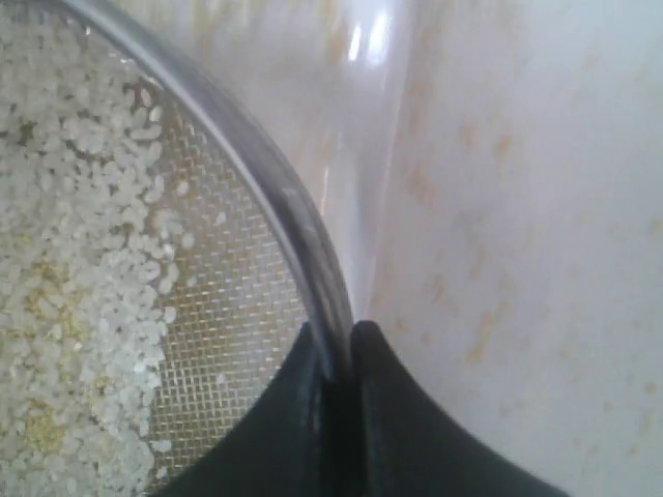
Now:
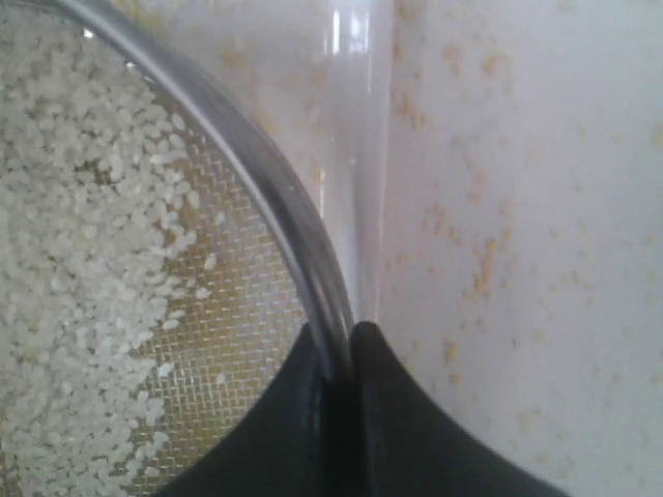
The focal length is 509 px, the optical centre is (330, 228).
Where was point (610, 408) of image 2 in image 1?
[587, 475]
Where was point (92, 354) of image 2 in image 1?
[101, 397]
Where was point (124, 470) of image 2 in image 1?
out of view
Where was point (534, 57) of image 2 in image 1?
[535, 149]
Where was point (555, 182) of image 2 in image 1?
[549, 265]
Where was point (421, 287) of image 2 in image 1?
[416, 351]
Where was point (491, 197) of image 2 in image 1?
[488, 273]
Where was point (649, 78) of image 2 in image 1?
[642, 176]
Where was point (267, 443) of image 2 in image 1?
on the gripper
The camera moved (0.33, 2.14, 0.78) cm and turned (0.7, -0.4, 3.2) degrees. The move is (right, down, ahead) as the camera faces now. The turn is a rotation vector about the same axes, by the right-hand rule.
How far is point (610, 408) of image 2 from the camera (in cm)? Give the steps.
In image 1: (587, 475)
Lens distortion: small
Corrected for the turn = (587, 475) rotated by (-0.7, 0.4, -3.2) degrees = (607, 469)
Disparity in y = 469 - 408 = 61 px
Pixels from centre = 469 - 228 = 241 px
Depth = (focal length × move down - pixels from centre × move ahead) / disparity = (509 × 2.14 - 241 × 0.78) / 61 = (1089.26 - 187.98) / 61 = 901.28 / 61 = 14.8 cm
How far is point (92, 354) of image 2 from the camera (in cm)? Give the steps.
In image 1: (101, 397)
Lens distortion: small
Corrected for the turn = (101, 397) rotated by (-0.7, 0.4, -3.2) degrees = (114, 416)
Disparity in y = 416 - 354 = 62 px
Pixels from centre = 416 - 228 = 188 px
Depth = (focal length × move down - pixels from centre × move ahead) / disparity = (509 × 2.14 - 188 × 0.78) / 62 = (1089.26 - 146.64) / 62 = 942.62 / 62 = 15.2 cm
